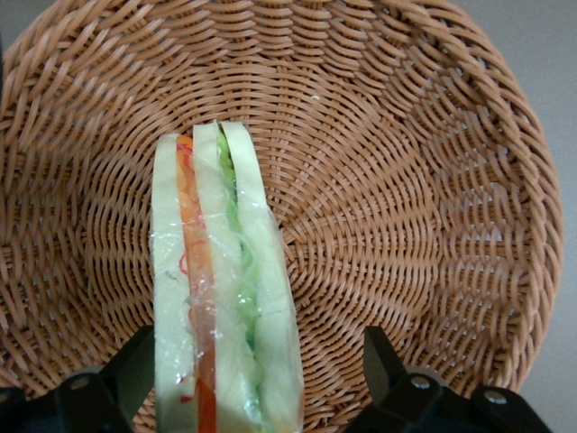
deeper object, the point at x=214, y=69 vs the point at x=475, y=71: point at x=214, y=69
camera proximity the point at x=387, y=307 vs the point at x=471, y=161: point at x=471, y=161
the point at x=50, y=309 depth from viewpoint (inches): 7.7
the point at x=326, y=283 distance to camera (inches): 8.2
